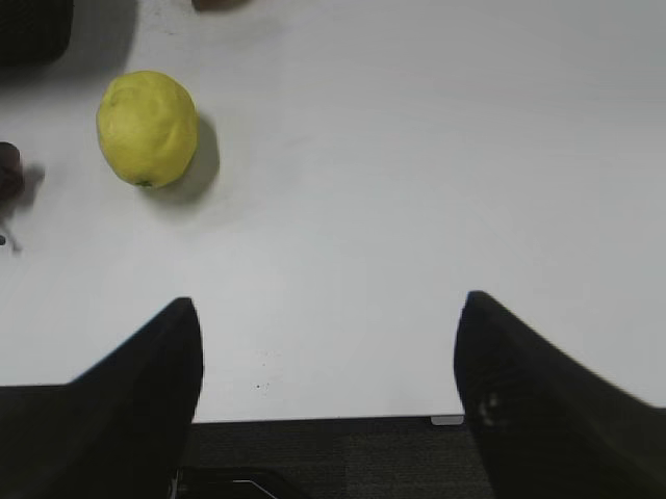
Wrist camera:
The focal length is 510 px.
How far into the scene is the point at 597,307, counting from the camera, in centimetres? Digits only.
30.9
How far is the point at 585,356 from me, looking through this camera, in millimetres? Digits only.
298
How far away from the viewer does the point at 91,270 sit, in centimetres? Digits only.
36.6
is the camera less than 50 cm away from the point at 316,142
Yes
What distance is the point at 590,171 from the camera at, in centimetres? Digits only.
34.6
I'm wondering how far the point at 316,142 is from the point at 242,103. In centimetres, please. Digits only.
7.2
